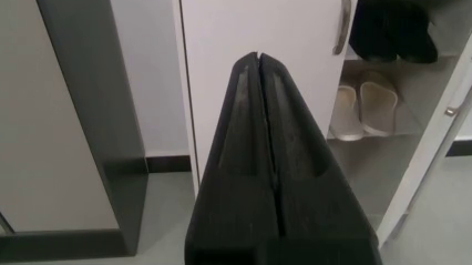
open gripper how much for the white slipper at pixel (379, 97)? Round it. approx. 8 centimetres
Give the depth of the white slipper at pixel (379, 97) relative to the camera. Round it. approx. 85 centimetres
